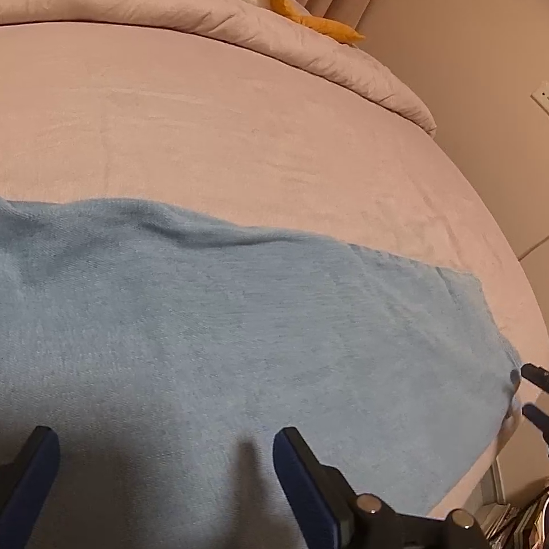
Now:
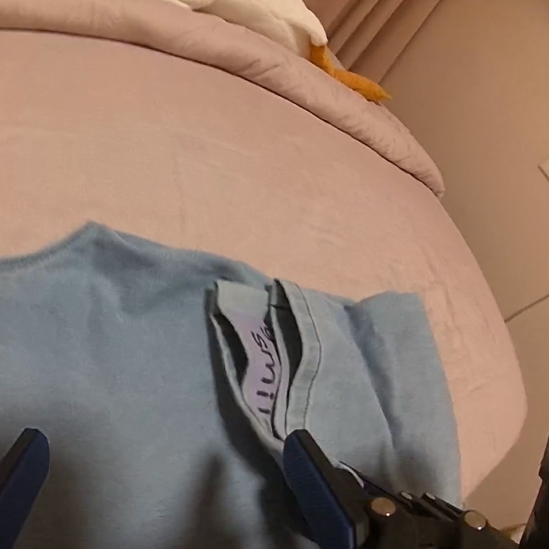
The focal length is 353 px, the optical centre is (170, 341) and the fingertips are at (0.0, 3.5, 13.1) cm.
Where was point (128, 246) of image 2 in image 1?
[15, 211]
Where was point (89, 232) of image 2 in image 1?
out of view
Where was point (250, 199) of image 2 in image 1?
[196, 143]
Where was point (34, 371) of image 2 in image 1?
out of view
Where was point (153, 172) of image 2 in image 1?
[76, 133]
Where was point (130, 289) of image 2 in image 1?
[28, 259]
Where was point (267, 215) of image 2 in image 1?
[218, 156]
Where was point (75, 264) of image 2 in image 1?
out of view
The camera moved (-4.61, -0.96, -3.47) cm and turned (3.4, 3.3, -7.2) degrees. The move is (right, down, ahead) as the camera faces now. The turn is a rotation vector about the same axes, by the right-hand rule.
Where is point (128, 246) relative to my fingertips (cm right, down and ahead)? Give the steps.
Same point in image 1: (15, 211)
Lens distortion: too large to triangulate
Depth by eye ≈ 17.3 cm
Right of the camera ≈ -2.1 cm
Down from the camera ≈ -4.8 cm
From the fingertips = (right, down, depth) − fingertips = (-2.1, -4.8, 17.3) − (0.0, 3.5, 13.1) = (-2.1, -8.3, 4.2) cm
Between the fingers? no
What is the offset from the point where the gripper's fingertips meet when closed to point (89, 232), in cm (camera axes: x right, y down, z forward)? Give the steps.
Same point in image 1: out of view, so can't triangulate
Depth by eye ≈ 17.5 cm
Right of the camera ≈ -4.2 cm
Down from the camera ≈ -5.7 cm
From the fingertips = (right, down, depth) − fingertips = (-4.2, -5.7, 17.5) − (0.0, 3.5, 13.1) = (-4.2, -9.2, 4.4) cm
Between the fingers? no
